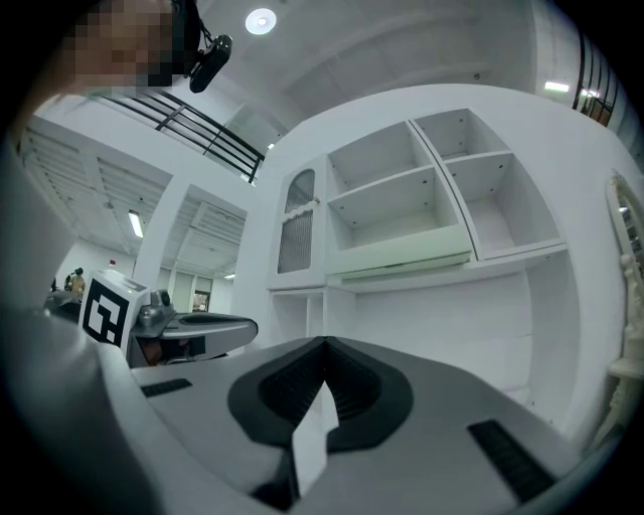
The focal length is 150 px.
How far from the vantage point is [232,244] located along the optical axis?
9.067 ft

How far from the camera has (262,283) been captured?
1.08 meters

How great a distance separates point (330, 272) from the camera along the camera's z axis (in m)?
0.40

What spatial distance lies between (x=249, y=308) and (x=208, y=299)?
220.70 inches

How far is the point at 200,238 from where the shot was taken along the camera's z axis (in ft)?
8.01

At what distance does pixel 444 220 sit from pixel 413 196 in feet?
0.47

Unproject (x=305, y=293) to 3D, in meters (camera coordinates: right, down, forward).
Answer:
(-0.063, 0.118, 0.496)

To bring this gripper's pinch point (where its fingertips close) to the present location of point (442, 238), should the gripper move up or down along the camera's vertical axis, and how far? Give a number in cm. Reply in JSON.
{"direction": "up", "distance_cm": 9.0}

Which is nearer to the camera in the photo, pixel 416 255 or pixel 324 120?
pixel 416 255

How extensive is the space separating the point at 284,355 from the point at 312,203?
1.891 feet

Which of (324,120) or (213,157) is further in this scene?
(213,157)

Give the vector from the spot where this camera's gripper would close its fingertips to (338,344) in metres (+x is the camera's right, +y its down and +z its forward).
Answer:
(0.017, 0.006, -0.012)

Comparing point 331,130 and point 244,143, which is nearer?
point 331,130

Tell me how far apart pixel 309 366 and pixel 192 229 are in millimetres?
3132

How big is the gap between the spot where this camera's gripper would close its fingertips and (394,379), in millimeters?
67

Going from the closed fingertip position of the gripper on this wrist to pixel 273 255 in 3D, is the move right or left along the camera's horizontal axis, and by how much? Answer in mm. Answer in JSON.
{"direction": "left", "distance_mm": 217}

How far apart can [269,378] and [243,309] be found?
1.33m

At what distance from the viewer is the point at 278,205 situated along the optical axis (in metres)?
0.74

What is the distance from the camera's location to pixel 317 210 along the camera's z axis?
560 millimetres

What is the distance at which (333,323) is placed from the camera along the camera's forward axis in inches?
17.76

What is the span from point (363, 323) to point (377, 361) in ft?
1.90

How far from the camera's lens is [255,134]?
9.857 ft

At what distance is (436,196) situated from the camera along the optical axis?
0.44 m

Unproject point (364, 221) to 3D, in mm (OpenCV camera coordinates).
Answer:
(184, -164, 668)

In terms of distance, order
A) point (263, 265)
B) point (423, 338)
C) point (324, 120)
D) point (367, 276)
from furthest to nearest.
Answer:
point (324, 120), point (263, 265), point (423, 338), point (367, 276)

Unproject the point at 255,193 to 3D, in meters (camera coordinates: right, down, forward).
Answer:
(-0.897, -0.833, 1.782)

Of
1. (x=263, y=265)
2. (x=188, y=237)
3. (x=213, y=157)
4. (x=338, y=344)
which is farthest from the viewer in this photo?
(x=188, y=237)
